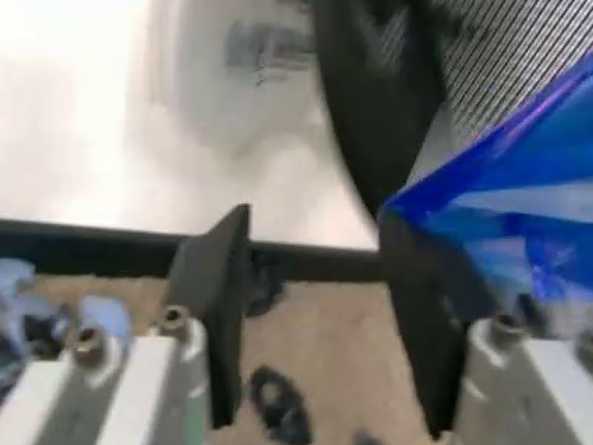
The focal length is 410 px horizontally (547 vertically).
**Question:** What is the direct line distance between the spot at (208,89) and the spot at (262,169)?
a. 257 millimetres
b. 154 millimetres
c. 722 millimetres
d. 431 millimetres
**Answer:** b

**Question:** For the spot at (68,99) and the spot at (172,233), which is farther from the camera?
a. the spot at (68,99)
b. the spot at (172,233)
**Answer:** b

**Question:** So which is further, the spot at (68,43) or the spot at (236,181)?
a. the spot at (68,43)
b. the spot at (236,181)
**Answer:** b

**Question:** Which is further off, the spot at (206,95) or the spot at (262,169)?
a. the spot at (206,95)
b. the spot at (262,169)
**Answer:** b

